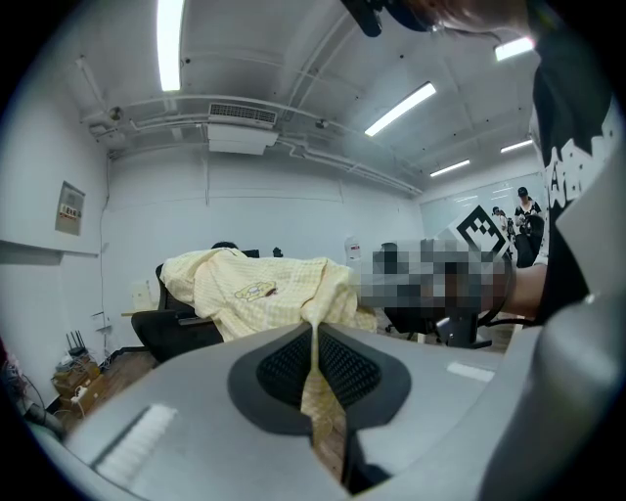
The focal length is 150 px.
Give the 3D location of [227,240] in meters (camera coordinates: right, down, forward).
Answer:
(-1.266, -0.133, 2.015)

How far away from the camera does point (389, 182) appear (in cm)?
364.4

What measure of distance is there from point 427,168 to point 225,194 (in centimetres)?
629.0

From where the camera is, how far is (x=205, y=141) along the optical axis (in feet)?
5.739

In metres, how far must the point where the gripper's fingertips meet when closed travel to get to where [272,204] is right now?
2.541

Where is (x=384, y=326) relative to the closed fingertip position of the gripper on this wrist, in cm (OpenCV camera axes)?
(91.7, 94.4, 157.1)

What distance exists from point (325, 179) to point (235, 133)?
196.5 cm

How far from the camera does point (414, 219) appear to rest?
4.989 metres

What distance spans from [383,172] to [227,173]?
350.5 cm

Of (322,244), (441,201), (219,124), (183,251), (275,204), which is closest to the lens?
(219,124)

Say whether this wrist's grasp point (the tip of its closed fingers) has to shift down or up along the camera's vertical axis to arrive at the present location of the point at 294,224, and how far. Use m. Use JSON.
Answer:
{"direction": "up", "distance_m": 0.489}

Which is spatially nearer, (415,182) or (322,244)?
(322,244)

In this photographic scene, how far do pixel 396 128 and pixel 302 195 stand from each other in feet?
9.153

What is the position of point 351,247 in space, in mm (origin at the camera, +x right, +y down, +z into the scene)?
(770, -42, 2913)

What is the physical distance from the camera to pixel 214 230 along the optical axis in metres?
1.931

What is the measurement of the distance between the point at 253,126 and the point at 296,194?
134.1 cm

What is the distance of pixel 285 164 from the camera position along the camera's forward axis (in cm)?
259.3

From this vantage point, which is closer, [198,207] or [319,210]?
[198,207]

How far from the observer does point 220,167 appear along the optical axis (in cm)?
200.3

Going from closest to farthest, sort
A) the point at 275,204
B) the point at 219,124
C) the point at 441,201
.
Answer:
the point at 219,124
the point at 275,204
the point at 441,201

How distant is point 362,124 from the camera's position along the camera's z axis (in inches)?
98.55

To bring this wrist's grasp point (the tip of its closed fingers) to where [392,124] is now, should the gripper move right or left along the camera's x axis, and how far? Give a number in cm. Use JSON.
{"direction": "right", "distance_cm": 177.0}

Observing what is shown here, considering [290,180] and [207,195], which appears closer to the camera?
[207,195]

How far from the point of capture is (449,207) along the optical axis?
13.010 feet

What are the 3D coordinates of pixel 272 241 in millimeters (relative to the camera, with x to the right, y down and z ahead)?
(-663, -130, 2364)

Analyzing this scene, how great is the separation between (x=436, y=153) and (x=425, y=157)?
0.374 meters

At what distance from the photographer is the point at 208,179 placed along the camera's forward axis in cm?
191.2
